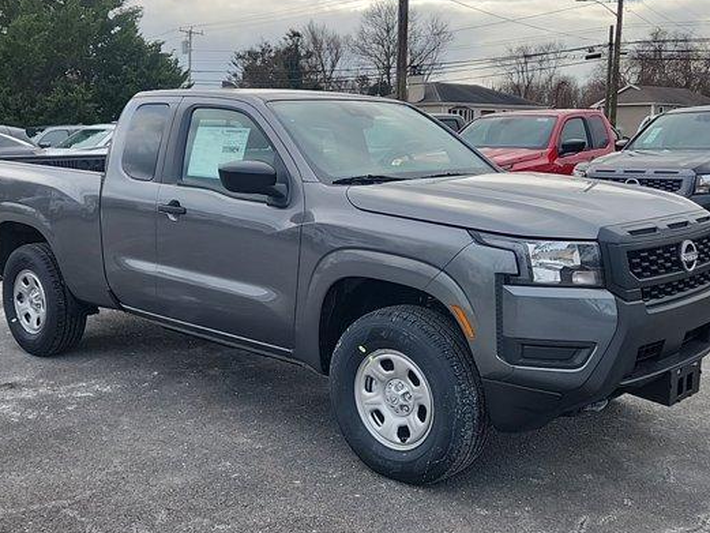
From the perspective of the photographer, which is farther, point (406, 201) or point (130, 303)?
point (130, 303)

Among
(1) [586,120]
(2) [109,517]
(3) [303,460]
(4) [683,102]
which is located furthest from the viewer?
(4) [683,102]

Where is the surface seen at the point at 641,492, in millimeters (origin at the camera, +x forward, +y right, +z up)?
(3858, 1328, -1050)

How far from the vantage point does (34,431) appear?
14.7ft

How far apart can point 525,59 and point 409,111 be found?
256 ft

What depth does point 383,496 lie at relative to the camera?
3.76 metres

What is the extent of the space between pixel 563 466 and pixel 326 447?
3.96 feet

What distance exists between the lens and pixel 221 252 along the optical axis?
4.52m

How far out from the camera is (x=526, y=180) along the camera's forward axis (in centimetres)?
443

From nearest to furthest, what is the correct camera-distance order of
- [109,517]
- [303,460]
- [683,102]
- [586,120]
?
[109,517] → [303,460] → [586,120] → [683,102]

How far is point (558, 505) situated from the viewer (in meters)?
3.73

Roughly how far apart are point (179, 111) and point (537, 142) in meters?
7.57

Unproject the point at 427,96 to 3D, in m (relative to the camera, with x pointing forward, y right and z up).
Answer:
(63.54, 5.56, 13.12)

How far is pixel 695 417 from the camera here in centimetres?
482

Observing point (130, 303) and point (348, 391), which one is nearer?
point (348, 391)

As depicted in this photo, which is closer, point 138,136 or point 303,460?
point 303,460

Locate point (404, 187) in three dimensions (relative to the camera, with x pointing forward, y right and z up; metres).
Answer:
(4.09, 0.24, 0.39)

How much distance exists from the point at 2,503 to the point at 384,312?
1916 mm

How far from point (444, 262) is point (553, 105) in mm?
79359

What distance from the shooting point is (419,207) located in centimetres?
378

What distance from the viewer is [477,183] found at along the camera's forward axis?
13.9 feet

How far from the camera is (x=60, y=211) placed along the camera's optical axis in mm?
5516

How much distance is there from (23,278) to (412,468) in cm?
355
